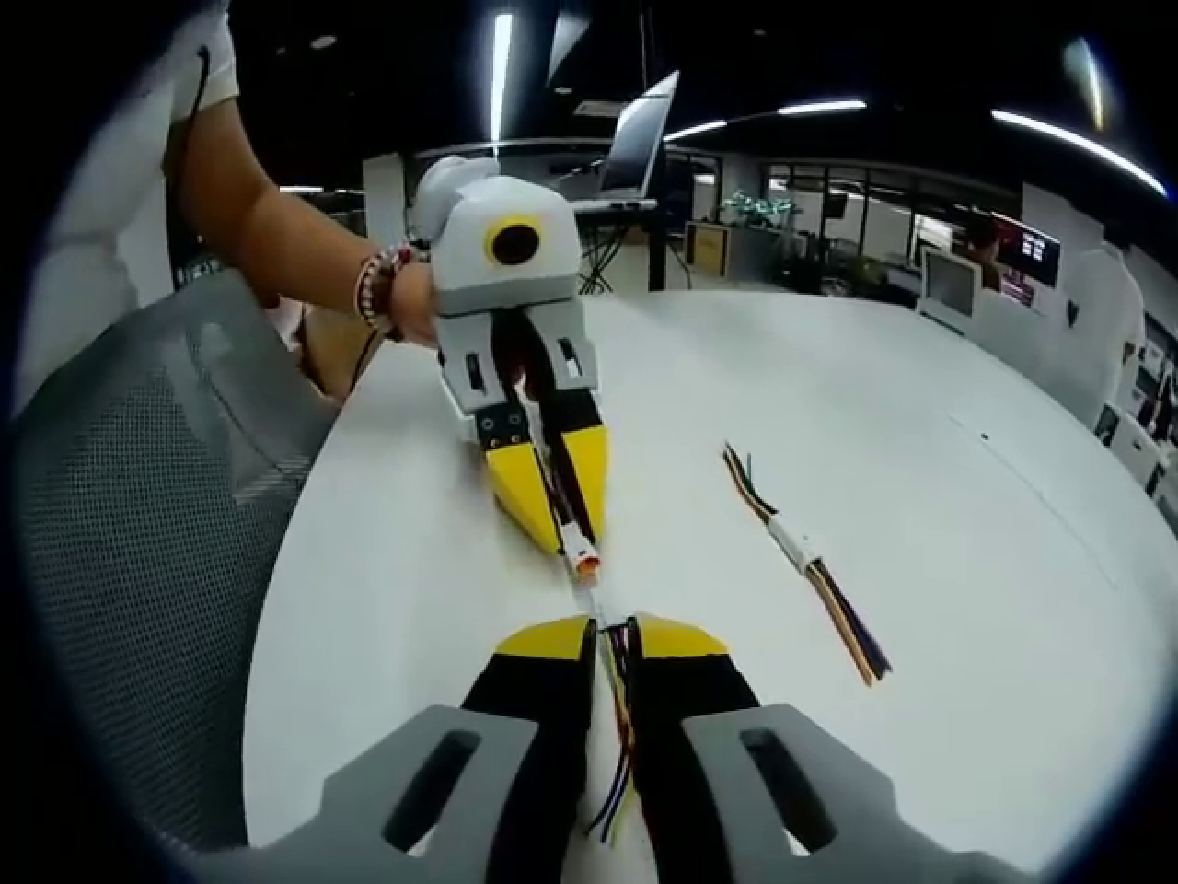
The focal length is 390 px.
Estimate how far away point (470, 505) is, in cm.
20.1
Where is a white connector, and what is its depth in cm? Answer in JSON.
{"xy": [582, 560], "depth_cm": 15.5}
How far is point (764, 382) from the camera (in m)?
0.325
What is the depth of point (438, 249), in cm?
15.8
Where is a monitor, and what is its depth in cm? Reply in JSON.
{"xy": [639, 129], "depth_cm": 51.7}
